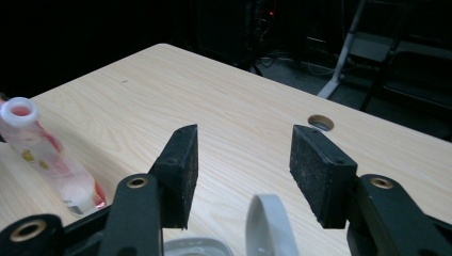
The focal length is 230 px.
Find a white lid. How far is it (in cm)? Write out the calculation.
Pixel: (19, 109)
Edges: (19, 97), (19, 126)
Apparent size = 126 − 97 = 29 px
Real size ≈ 2.2 cm
Depth = focal length × real size ÷ apparent size = 230 × 2.2 ÷ 29 = 17.4 cm
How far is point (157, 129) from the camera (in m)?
0.434
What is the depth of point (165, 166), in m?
0.069
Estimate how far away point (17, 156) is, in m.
0.386
